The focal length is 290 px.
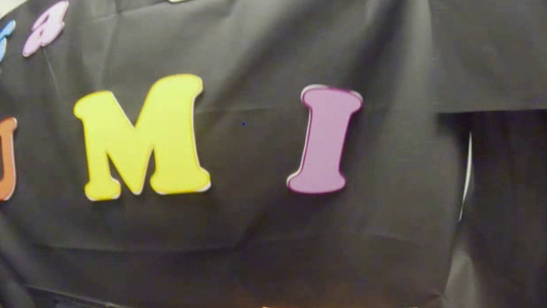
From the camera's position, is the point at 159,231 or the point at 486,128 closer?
the point at 486,128

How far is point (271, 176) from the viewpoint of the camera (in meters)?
0.660

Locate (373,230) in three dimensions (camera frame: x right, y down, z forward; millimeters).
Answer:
(246, 213, 657)

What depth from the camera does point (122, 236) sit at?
67.6 cm

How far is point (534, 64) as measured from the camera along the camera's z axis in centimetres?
27.4

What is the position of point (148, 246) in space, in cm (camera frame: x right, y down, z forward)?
(-34.3, 25.9, 67.7)

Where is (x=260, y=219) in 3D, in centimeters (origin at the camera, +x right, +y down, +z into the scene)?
(-3.4, 17.7, 67.0)

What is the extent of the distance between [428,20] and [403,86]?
23.4 cm

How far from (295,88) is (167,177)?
0.376 metres

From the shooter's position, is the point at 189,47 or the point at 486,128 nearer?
the point at 486,128

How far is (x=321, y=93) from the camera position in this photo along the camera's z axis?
64.0 cm

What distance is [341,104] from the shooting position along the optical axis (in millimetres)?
642

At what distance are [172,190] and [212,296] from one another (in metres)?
0.355

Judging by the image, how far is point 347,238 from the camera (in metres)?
0.670

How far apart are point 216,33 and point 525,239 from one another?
2.783 ft

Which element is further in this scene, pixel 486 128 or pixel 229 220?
pixel 229 220

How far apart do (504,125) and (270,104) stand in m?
0.512

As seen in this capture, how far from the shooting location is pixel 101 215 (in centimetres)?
67.2

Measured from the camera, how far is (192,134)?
64.4cm

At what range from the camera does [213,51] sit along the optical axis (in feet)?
2.079

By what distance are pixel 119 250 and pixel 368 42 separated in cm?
89.6
